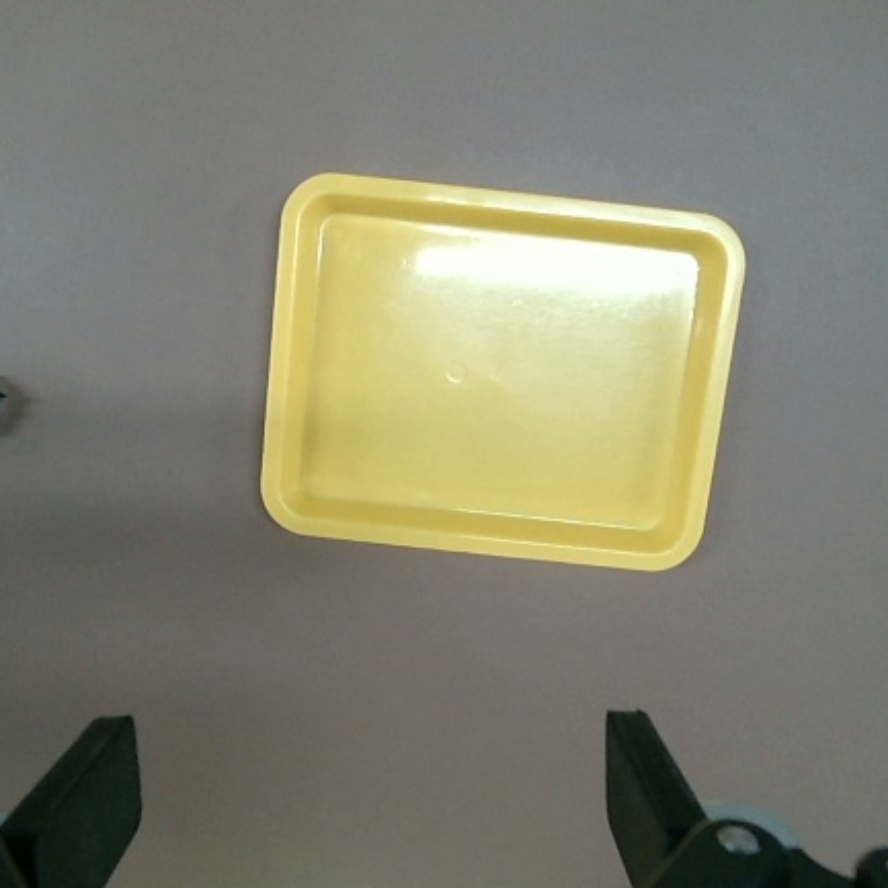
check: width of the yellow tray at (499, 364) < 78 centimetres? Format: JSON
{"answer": true}

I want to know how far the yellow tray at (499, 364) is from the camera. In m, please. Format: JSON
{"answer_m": 0.60}

